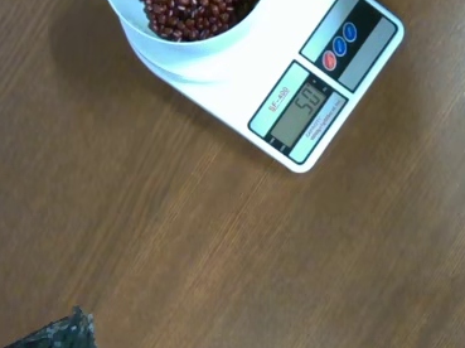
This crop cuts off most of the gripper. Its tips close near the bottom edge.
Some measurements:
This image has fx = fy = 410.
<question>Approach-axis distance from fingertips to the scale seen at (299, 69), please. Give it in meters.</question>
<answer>About 0.274 m, forward only.</answer>
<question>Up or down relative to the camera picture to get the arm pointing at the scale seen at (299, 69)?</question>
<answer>Up, in the camera frame.</answer>
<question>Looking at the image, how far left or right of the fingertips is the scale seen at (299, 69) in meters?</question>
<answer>0.007 m right, more or less.</answer>
